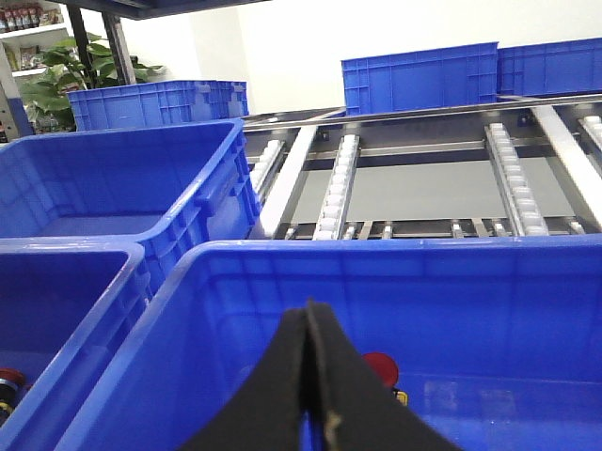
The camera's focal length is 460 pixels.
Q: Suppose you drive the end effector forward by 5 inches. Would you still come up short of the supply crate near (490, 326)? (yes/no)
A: yes
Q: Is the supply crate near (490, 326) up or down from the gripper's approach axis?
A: down
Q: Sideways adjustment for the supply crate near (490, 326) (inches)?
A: 6.4 inches right
